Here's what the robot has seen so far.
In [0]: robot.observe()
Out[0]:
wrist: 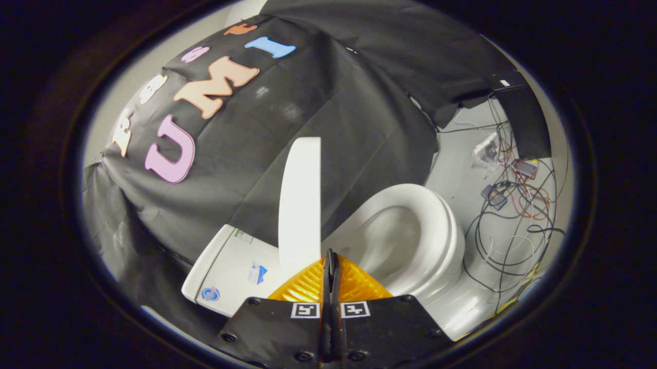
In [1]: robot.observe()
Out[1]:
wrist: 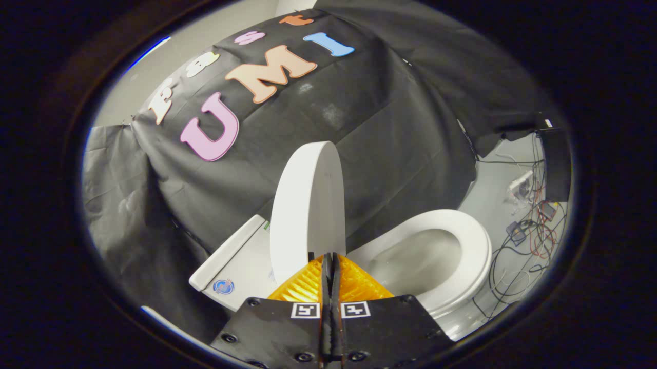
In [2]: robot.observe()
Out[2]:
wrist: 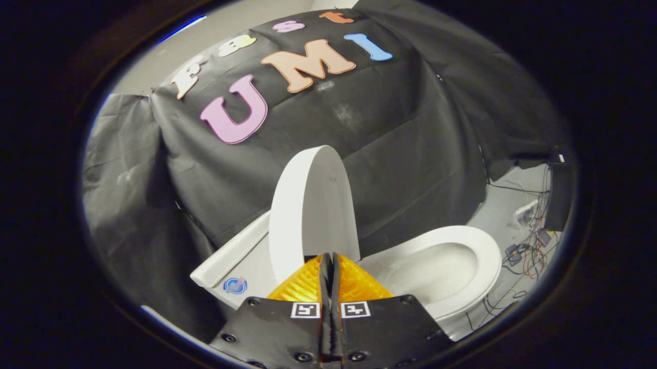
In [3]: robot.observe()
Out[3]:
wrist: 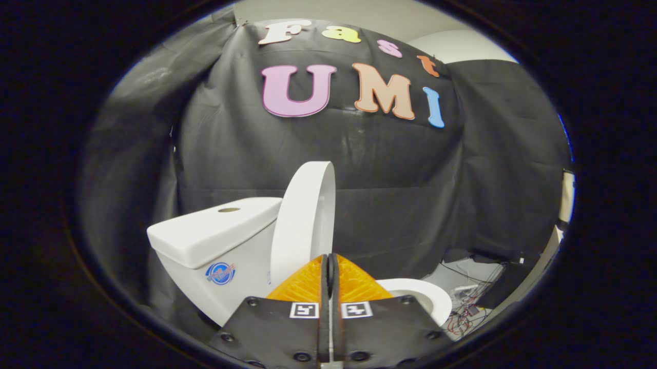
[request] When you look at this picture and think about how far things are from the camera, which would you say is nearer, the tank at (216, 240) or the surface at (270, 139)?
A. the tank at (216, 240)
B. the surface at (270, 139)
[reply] A. the tank at (216, 240)
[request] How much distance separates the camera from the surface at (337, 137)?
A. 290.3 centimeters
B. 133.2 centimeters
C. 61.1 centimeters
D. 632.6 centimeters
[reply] C. 61.1 centimeters
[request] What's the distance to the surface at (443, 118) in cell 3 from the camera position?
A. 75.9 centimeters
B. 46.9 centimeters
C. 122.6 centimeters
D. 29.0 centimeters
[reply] A. 75.9 centimeters
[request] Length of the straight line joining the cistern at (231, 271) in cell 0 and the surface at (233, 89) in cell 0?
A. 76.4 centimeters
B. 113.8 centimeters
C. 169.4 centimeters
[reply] A. 76.4 centimeters
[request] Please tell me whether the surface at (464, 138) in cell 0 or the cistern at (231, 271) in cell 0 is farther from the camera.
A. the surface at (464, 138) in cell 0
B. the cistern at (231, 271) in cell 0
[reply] A. the surface at (464, 138) in cell 0
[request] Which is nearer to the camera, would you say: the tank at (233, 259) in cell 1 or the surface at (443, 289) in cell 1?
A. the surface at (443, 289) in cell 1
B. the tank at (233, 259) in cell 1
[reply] A. the surface at (443, 289) in cell 1
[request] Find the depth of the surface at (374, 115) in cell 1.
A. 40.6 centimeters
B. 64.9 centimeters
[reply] B. 64.9 centimeters
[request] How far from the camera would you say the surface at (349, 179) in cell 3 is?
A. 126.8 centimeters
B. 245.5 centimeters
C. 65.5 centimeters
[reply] C. 65.5 centimeters
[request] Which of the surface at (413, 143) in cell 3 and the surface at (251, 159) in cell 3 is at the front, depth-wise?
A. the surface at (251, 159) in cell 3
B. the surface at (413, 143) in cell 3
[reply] A. the surface at (251, 159) in cell 3
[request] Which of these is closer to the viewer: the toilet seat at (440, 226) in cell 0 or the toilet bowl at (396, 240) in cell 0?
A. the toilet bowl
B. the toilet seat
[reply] B. the toilet seat
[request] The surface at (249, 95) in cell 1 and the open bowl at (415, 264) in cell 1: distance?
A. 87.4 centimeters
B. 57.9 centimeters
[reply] A. 87.4 centimeters
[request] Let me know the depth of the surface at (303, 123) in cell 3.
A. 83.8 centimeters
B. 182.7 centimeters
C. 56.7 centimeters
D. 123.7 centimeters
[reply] C. 56.7 centimeters
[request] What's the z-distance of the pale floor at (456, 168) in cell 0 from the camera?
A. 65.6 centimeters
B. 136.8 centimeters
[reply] A. 65.6 centimeters
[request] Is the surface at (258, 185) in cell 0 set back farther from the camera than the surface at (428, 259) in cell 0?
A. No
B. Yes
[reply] B. Yes
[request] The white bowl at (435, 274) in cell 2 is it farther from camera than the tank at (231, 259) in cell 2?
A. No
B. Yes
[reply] B. Yes
